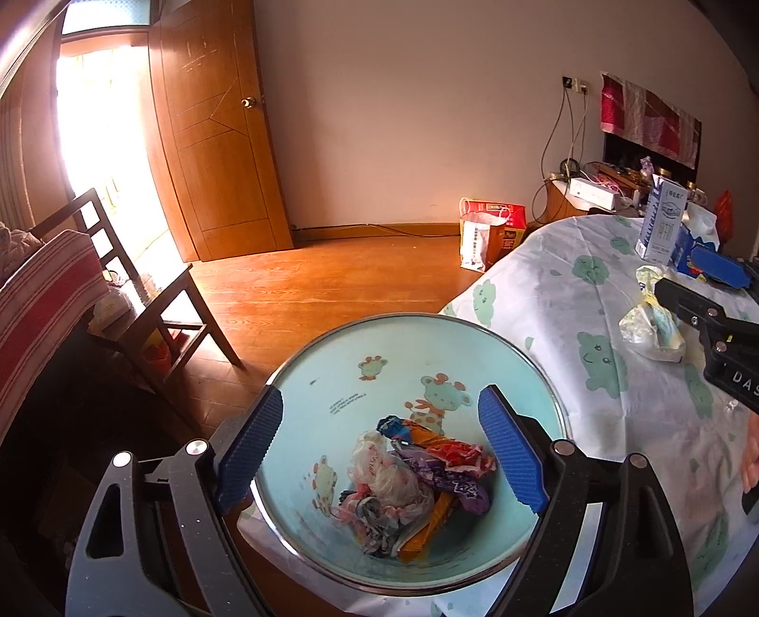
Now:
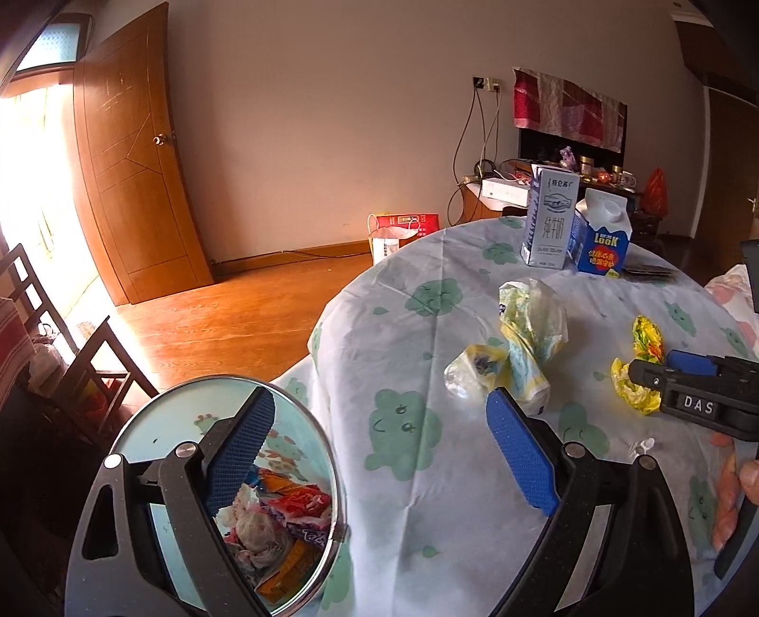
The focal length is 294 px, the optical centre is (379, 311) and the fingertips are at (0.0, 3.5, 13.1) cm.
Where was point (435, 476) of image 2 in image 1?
[632, 396]
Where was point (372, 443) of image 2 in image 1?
[586, 370]
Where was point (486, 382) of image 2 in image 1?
[654, 330]
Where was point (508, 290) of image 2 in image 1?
[643, 272]
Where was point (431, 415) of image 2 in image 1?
[617, 354]
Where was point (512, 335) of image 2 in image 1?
[657, 304]
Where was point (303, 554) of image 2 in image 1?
[447, 507]
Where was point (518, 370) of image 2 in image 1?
[664, 329]
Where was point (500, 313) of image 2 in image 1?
[641, 289]
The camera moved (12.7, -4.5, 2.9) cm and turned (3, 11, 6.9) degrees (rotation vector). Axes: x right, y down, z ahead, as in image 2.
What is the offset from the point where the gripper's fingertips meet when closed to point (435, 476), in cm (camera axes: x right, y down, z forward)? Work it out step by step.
Match in image 1: (632, 396)
Lens distortion: too large to triangulate
Depth ≈ 14.7 cm
Right of the camera ≈ 3.2 cm
Down from the camera ≈ 9.4 cm
Offset = (right, down, depth) − fingertips = (3.2, 9.4, 14.7) − (0.0, 3.5, 13.1) = (3.2, 5.9, 1.6) cm
If I closed now, would that point be between the fingertips? no
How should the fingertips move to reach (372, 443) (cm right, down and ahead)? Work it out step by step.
Match in image 1: (586, 370)
Lens distortion: too large to triangulate
Depth ≈ 16.9 cm
Right of the camera ≈ -0.5 cm
Down from the camera ≈ 8.1 cm
Offset = (right, down, depth) − fingertips = (-0.5, 8.1, 16.9) − (0.0, 3.5, 13.1) = (-0.5, 4.6, 3.8) cm
If I closed now, would that point be between the fingertips? no
